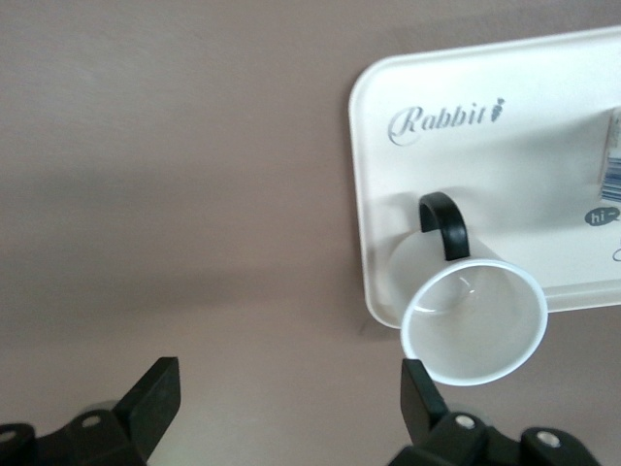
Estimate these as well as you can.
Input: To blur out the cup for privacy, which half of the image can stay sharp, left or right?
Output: Left
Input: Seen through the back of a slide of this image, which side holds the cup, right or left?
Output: Left
